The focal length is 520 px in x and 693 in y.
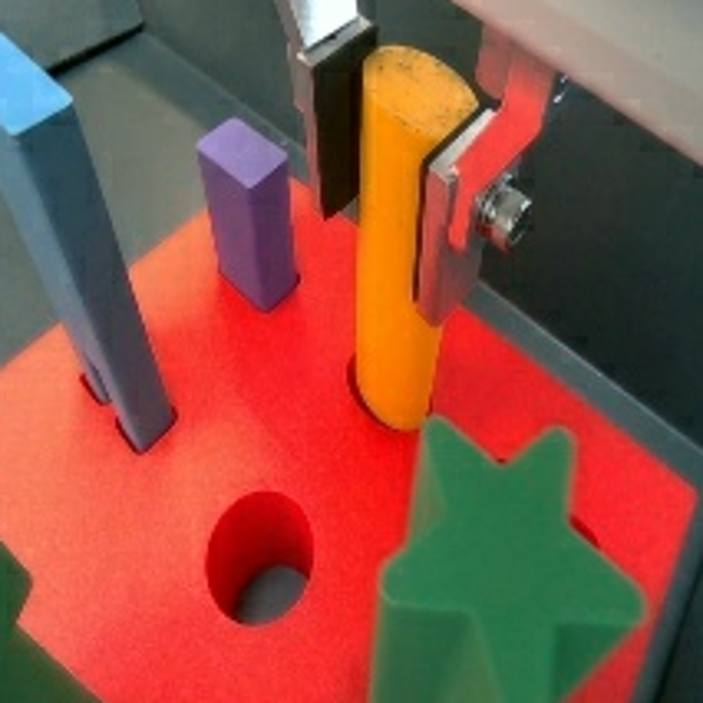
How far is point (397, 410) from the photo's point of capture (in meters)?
0.191

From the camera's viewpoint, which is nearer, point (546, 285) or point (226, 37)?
point (546, 285)

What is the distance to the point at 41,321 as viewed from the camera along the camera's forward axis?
28.8 centimetres

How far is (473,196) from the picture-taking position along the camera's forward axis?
0.358 ft

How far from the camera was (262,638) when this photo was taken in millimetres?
161

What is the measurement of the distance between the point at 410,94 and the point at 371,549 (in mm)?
110

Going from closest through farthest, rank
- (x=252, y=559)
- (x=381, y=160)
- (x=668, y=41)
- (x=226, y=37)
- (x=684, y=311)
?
(x=668, y=41) < (x=381, y=160) < (x=252, y=559) < (x=684, y=311) < (x=226, y=37)

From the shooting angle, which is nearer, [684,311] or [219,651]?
[219,651]

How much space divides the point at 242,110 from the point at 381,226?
284 mm

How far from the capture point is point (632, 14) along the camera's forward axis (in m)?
0.060

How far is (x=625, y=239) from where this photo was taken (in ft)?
0.809

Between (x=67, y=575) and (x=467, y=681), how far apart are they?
0.148 m

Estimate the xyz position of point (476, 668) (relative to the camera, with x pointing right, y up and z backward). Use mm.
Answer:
(16, -30, -66)

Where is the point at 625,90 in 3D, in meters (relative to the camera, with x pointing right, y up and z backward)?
(0.035, 0.025, -0.064)

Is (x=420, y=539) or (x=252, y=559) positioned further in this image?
(x=252, y=559)

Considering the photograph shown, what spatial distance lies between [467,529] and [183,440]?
0.483ft

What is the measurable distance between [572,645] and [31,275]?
0.327m

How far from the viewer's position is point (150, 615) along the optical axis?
164 mm

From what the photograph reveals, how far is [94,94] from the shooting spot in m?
0.401

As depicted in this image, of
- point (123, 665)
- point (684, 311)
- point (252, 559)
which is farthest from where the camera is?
point (684, 311)

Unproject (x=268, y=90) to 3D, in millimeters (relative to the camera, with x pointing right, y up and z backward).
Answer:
(-60, 143, -373)

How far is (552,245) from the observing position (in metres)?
0.271

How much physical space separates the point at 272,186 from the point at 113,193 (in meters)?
0.196
